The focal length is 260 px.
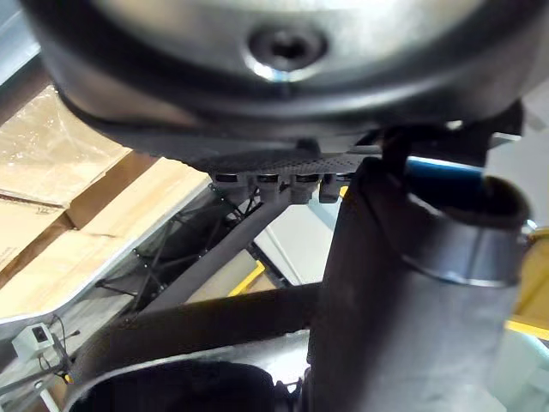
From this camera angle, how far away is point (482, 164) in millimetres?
50

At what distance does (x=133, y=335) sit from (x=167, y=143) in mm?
87

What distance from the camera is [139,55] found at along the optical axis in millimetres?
41

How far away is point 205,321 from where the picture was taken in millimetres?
107

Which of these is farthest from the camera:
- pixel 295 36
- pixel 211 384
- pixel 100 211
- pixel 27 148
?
pixel 100 211

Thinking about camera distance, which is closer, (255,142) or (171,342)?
(255,142)

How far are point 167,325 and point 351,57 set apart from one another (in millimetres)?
113

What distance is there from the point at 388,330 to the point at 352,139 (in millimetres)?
41

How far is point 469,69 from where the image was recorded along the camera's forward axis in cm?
4.2

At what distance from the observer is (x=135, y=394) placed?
3.82 inches

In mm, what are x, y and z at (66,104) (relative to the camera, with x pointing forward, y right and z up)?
(54, -47, 24)

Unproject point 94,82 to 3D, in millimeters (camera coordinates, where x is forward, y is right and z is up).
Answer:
(45, -34, 24)

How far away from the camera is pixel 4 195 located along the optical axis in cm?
31.4

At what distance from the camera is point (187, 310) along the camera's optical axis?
11.2 cm

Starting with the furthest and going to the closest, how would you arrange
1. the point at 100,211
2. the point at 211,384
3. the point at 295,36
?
1. the point at 100,211
2. the point at 211,384
3. the point at 295,36

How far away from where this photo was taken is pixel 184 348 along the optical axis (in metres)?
0.100

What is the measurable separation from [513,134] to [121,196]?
22.38 inches

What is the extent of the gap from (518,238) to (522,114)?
3.1cm

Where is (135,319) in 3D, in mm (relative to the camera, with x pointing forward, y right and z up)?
(110, -65, -43)

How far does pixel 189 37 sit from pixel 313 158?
0.125 ft

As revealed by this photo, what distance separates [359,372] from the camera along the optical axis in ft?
0.191

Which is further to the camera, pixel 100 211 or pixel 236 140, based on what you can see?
pixel 100 211

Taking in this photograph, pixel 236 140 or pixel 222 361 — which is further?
pixel 222 361
